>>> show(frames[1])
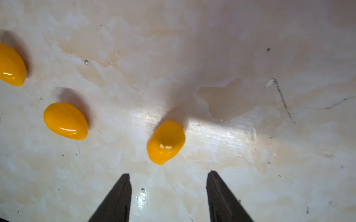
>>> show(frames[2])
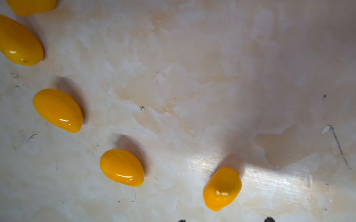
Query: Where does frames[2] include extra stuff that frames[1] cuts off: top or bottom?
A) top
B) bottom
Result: A
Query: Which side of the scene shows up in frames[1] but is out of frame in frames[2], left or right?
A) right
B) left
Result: A
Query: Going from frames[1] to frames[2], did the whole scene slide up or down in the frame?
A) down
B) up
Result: A
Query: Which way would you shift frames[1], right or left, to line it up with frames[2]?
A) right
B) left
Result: A
